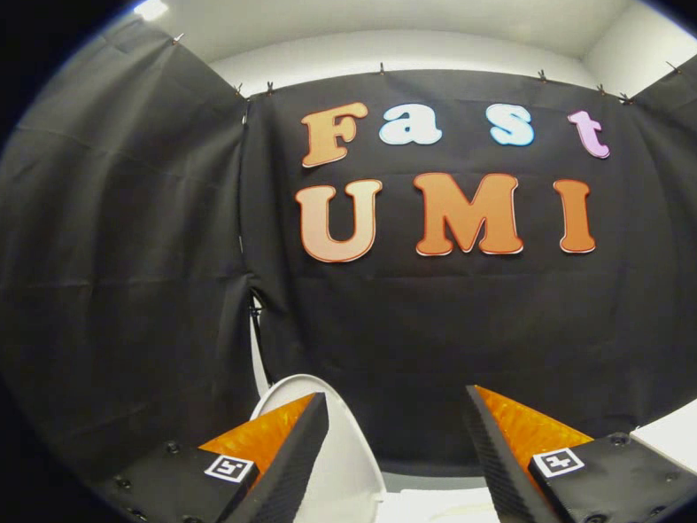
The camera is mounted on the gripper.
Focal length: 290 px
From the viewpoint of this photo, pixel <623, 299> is 742mm away.
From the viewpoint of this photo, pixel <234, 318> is 1129mm away.
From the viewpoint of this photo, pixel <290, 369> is 1288mm away.
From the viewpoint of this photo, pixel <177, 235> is 936mm away.
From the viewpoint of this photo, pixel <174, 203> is 929mm away.
